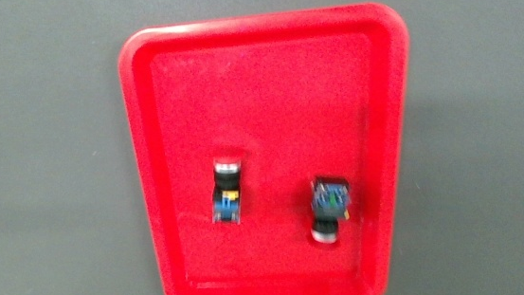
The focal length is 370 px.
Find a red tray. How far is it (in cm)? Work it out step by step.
Location: (140, 149)
Endpoints: (140, 180), (399, 152)
Apparent size = √((399 − 140)² + (180 − 152)²) = 261 px
Real size ≈ 27.1 cm
Distance from the camera = focal length × real size ÷ apparent size = 370 × 27.1 ÷ 261 = 38.4 cm
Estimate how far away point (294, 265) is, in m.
0.461
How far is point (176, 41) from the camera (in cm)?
34.9
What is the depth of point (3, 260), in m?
0.480
